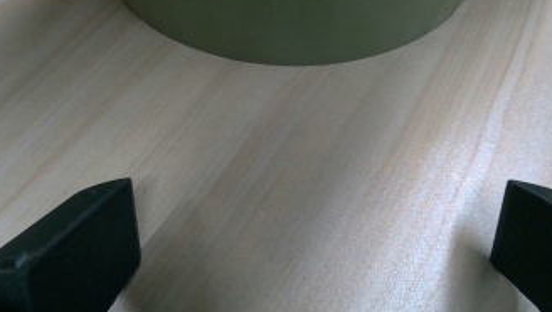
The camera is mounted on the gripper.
**Question:** From this vantage point, how far off is pixel x=61, y=117?
(a) 37 cm
(b) 21 cm
(c) 7 cm
(d) 12 cm
**Answer:** (d)

**Question:** Tell me if pixel x=357, y=193 is beyond 18 cm from the camera.
(a) No
(b) Yes
**Answer:** (a)

**Question:** Estimate how far from the lens pixel x=520, y=245 is.
(a) 15 cm
(b) 4 cm
(c) 8 cm
**Answer:** (c)

**Question:** When you look at this photo, can you tell me which of the two, pixel x=196, y=73 or pixel x=416, y=280, is positioned farther away from the camera that took it?
(a) pixel x=416, y=280
(b) pixel x=196, y=73
**Answer:** (b)

**Question:** Tell me how far it is between pixel x=288, y=172 and pixel x=61, y=117.
(a) 8 cm
(b) 29 cm
(c) 57 cm
(d) 15 cm
**Answer:** (a)

**Question:** Of the two, pixel x=288, y=172 and pixel x=544, y=228, which is closest to the camera?
(a) pixel x=288, y=172
(b) pixel x=544, y=228
**Answer:** (b)

